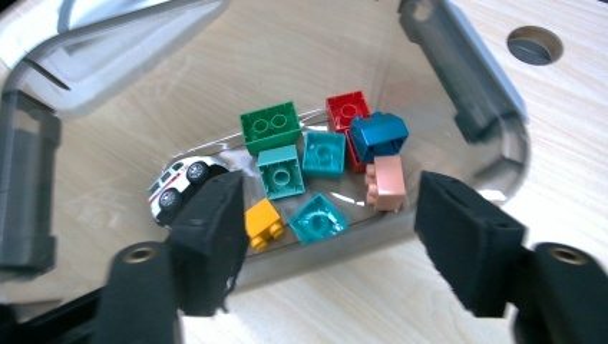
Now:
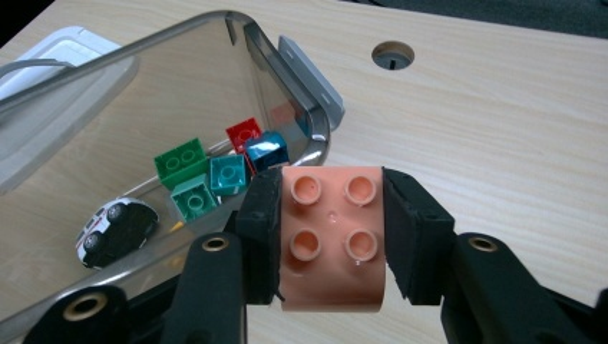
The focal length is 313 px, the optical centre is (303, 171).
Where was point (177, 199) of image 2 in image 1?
[262, 170]
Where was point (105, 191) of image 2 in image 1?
[179, 139]
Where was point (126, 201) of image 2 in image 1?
[209, 161]
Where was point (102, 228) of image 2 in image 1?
[180, 186]
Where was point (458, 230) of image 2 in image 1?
hidden
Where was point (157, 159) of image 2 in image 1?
[243, 117]
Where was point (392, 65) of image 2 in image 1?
[527, 57]
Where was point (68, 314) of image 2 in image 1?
on the gripper
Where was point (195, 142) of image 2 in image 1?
[289, 106]
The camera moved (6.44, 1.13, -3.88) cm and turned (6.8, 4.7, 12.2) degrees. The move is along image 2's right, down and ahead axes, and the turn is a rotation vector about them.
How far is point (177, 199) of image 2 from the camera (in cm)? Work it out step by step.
In image 1: (262, 170)
Lens distortion: small
Without the rotation = (262, 170) rotated by (-6.8, -4.7, -12.2) degrees = (240, 219)
Disparity in x = 240 - 177 = 63 px
Pixels from centre = 240 - 303 = -63 px
Depth = (focal length * move right - pixels from centre * move ahead) / disparity = (313 * 6.44 - (-63) * (-3.88)) / 63 = (2015.72 - 244.44) / 63 = 1771.28 / 63 = 28.1 cm
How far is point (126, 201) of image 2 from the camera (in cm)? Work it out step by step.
In image 1: (209, 161)
Lens distortion: small
Without the rotation = (209, 161) rotated by (-6.8, -4.7, -12.2) degrees = (184, 222)
Disparity in x = 184 - 126 = 58 px
Pixels from centre = 184 - 303 = -119 px
Depth = (focal length * move right - pixels from centre * move ahead) / disparity = (313 * 6.44 - (-119) * (-3.88)) / 58 = (2015.72 - 461.72) / 58 = 1554 / 58 = 26.8 cm
